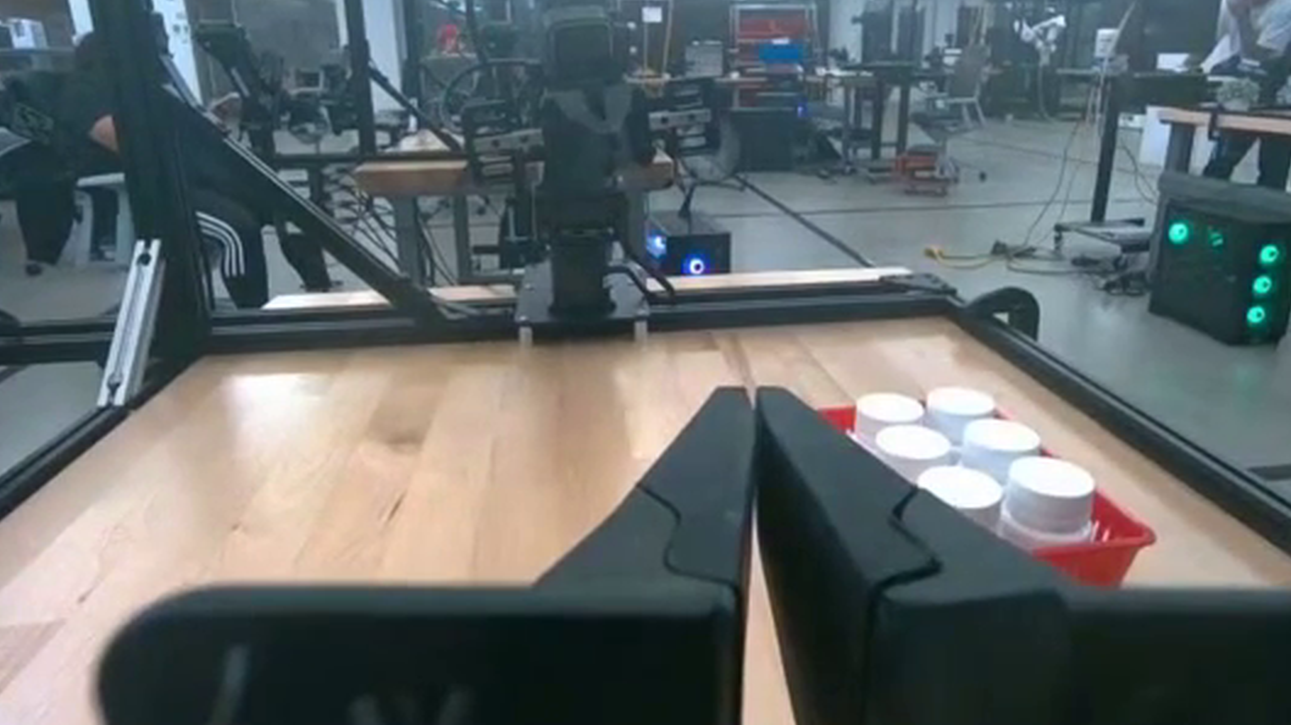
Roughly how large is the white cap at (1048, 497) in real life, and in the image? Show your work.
True span ≈ 3.5 cm
Endpoints: (1044, 533), (1054, 460)
Span in the image = sqrt((1054 - 1044)^2 + (533 - 460)^2) = 74 px
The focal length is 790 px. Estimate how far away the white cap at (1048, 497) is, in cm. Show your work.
Distance from the camera = focal length * true span / span in the image = 790 * 3.5 / 74 = 37.4 cm
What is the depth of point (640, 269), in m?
0.851
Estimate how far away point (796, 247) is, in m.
4.023
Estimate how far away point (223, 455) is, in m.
0.540
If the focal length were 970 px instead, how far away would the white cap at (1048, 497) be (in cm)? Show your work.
Distance from the camera = focal length * true span / span in the image = 970 * 3.5 / 74 = 45.9 cm
